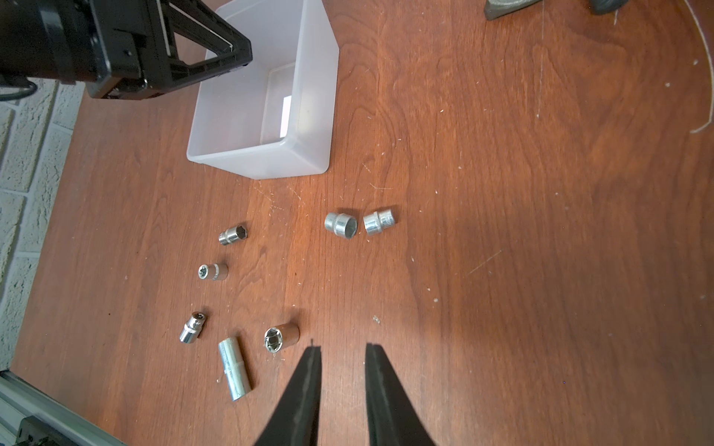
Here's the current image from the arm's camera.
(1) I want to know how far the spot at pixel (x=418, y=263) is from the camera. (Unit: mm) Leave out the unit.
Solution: 189
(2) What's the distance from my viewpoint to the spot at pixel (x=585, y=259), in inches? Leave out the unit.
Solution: 5.9
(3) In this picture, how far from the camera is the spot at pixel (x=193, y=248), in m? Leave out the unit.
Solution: 0.302
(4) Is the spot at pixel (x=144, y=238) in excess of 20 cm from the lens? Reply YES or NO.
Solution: YES
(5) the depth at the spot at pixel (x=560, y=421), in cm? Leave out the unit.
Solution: 14.3
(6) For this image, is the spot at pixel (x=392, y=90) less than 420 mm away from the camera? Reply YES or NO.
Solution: YES
